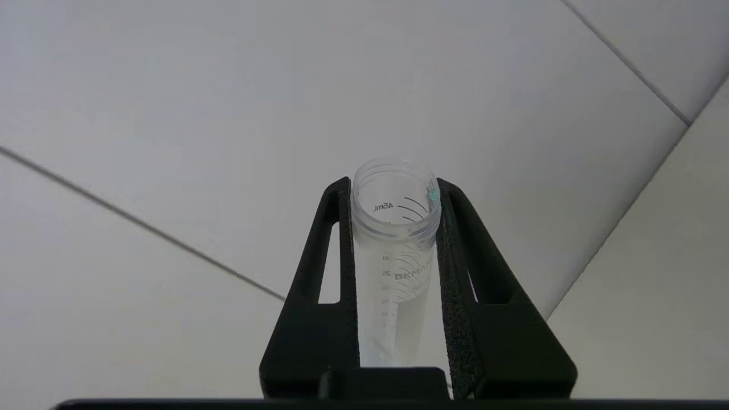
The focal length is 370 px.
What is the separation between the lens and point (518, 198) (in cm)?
39.4

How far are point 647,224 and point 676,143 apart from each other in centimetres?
10.4

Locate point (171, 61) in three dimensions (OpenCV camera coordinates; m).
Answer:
(-0.165, -0.123, 0.318)

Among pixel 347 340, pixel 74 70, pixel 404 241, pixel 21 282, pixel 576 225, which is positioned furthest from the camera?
pixel 576 225

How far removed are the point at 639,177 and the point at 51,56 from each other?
59.5 centimetres

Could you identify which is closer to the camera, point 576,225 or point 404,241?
point 404,241

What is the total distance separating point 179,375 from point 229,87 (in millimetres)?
290

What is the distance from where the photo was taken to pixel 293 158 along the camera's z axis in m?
0.35

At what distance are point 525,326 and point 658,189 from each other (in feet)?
1.49

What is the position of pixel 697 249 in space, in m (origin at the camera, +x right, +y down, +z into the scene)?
(0.318, 0.044, 0.343)

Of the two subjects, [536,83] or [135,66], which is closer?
[135,66]

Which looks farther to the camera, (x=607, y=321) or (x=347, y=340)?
(x=607, y=321)

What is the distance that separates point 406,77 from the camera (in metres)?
0.36

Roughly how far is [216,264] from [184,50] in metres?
0.20

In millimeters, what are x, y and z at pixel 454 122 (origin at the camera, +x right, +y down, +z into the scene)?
(95, -81, 371)

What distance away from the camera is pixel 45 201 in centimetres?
32.2

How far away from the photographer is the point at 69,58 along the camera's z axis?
0.30 m

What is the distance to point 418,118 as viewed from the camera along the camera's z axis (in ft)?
1.20

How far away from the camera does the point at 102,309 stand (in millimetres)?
350

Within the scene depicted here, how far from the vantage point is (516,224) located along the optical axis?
1.312 feet

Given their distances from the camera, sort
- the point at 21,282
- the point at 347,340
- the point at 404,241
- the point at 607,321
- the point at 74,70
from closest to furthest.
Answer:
the point at 347,340, the point at 404,241, the point at 74,70, the point at 21,282, the point at 607,321

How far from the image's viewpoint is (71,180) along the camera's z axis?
0.32 metres

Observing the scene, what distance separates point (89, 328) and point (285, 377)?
393 mm
